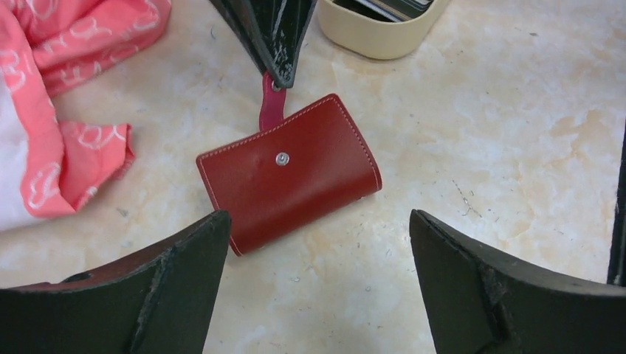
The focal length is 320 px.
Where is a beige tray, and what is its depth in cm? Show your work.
Location: (383, 40)
Opposite edges: (322, 29), (429, 29)
Size in the image = 429 − 322 = 107 px
Actual size ≈ 9.4 cm
Depth = focal length × actual size ÷ size in the image = 320 × 9.4 ÷ 107 = 28.1 cm
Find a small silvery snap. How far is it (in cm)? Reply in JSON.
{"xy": [283, 156], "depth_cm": 20.7}
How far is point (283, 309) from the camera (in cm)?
19.7
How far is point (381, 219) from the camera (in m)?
0.223
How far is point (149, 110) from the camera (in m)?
0.268
